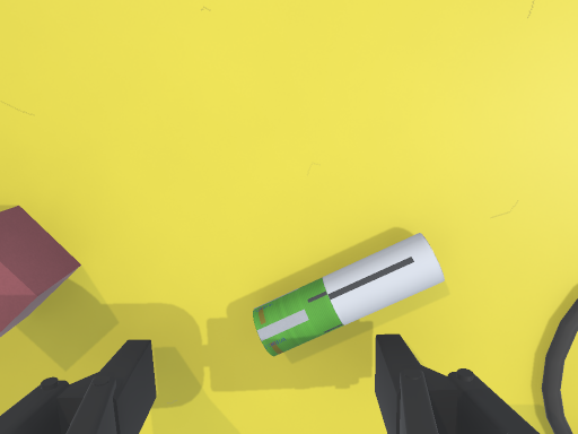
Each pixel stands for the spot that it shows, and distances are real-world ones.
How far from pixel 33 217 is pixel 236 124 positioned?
82mm

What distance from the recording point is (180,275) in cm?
17.6

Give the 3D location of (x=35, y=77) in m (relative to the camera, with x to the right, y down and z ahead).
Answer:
(-0.086, -0.047, 0.162)

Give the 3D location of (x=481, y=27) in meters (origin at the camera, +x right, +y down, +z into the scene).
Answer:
(0.063, -0.062, 0.155)

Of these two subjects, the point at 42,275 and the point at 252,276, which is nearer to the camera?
the point at 42,275

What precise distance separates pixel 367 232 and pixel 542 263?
6.5 centimetres

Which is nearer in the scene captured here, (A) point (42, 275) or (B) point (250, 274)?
(A) point (42, 275)

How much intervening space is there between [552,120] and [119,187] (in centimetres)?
15.2

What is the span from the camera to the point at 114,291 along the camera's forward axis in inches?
7.02

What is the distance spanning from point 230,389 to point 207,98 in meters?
0.11

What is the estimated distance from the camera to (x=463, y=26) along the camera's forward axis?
0.15 m

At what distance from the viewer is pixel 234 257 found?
0.572 feet

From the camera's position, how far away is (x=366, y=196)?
168 mm

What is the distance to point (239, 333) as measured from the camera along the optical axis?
0.18 meters

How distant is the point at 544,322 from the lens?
0.18 metres

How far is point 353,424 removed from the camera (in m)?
0.19

